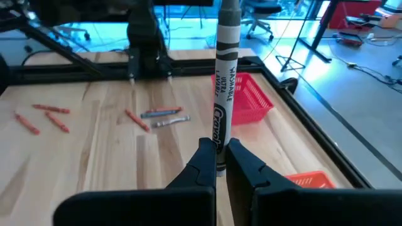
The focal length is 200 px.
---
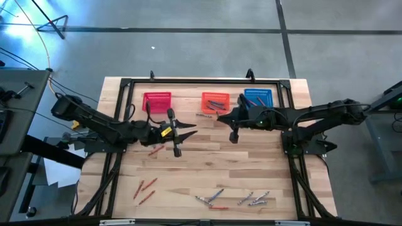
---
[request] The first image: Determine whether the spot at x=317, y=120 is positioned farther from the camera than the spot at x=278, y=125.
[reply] yes
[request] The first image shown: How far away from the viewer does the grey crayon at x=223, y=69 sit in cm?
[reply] 7.9 cm
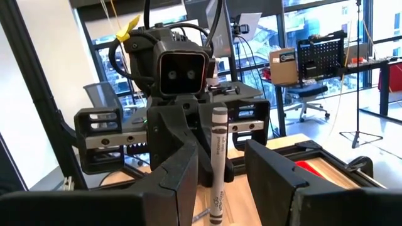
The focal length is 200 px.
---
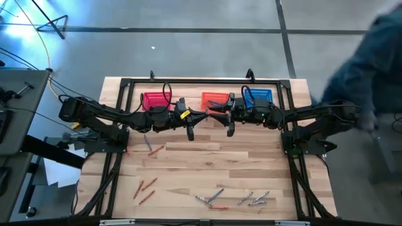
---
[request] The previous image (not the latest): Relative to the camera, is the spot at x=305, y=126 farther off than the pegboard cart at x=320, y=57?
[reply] yes
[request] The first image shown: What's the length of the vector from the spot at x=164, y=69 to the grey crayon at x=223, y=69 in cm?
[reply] 54.6 cm
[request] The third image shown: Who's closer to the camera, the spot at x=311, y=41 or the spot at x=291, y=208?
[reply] the spot at x=291, y=208
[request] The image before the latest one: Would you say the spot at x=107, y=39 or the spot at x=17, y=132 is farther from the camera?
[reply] the spot at x=107, y=39
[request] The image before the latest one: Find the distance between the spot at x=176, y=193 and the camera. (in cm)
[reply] 5.6 cm
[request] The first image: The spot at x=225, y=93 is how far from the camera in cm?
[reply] 8.4 cm
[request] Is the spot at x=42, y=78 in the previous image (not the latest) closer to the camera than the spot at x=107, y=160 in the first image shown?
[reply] no
